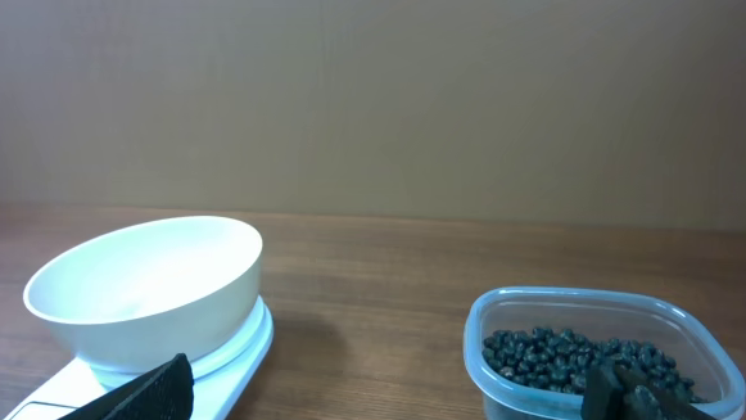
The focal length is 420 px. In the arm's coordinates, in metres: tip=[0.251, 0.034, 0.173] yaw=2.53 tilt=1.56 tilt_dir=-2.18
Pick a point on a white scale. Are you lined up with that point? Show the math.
White scale: at (224, 370)
Spot straight below the gripper: below the picture
Error right in the picture: about -0.139 m
Error up in the picture: about 0.176 m
Picture right, in the arm's axes = (cos(yaw), sin(yaw)) = (cos(2.53), sin(2.53)) = (-0.819, 0.574)
Picture up, in the arm's axes = (-sin(yaw), cos(yaw)) = (-0.574, -0.819)
Move = error right * picture right + error up * picture up = -0.139 * (-0.819, 0.574) + 0.176 * (-0.574, -0.819) = (0.013, -0.224) m
New position = tip + move = (0.251, 0.034) + (0.013, -0.224) = (0.264, -0.190) m
Length of the move = sqrt(0.013^2 + (-0.224)^2) = 0.224 m
Lined up (within 0.02 m)? 0.224 >= 0.02, so no
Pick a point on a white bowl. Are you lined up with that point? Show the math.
White bowl: at (144, 296)
Spot straight below the gripper: below the picture
Error right in the picture: about -0.239 m
Error up in the picture: about 0.250 m
Picture right, in the arm's axes = (cos(yaw), sin(yaw)) = (cos(2.53), sin(2.53)) = (-0.819, 0.574)
Picture up, in the arm's axes = (-sin(yaw), cos(yaw)) = (-0.574, -0.819)
Move = error right * picture right + error up * picture up = -0.239 * (-0.819, 0.574) + 0.250 * (-0.574, -0.819) = (0.052, -0.342) m
New position = tip + move = (0.251, 0.034) + (0.052, -0.342) = (0.303, -0.308) m
Length of the move = sqrt(0.052^2 + (-0.342)^2) = 0.346 m
Lined up (within 0.02 m)? 0.346 >= 0.02, so no
